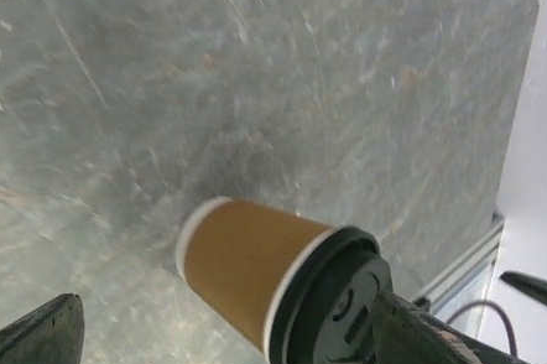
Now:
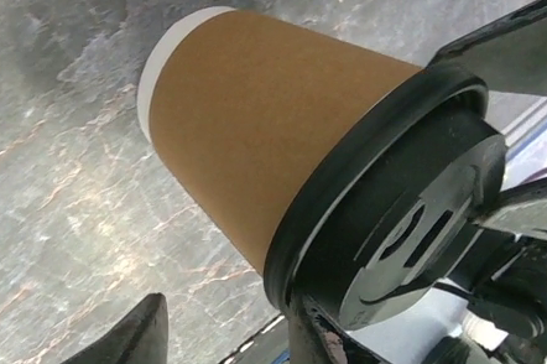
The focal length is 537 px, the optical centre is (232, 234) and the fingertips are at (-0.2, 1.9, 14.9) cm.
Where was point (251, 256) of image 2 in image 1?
[253, 330]
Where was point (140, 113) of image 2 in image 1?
[179, 247]
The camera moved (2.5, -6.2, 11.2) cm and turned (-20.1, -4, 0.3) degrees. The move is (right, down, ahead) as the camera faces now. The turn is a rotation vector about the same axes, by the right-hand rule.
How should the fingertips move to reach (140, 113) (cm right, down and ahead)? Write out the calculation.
Same point in image 1: (179, 247)
Lens distortion: small
Corrected for the turn = (179, 247) rotated by (20.1, 4, -0.3) degrees = (215, 53)
Parallax in x = 215 - 140 = 75 px
Pixels from centre = 215 - 232 = -17 px
Depth = (focal length * move right - pixels from centre * move ahead) / parallax = (537 * 2.5 - (-17) * 11.2) / 75 = (1342.5 - (-190.4)) / 75 = 1532.9 / 75 = 20.4 cm
Right of the camera = (x - centre x) * depth / focal length = (140 - 232) * 20.4 / 537 = -3.5 cm
Down from the camera = (y - centre y) * depth / focal length = (113 - 234) * 20.4 / 537 = -4.6 cm
Offset = (right, down, depth) - fingertips = (-3.5, -4.6, 20.4) - (-0.2, 1.9, 14.9) = (-3.3, -6.5, 5.5) cm
Would closing now pinch that exact spot? no
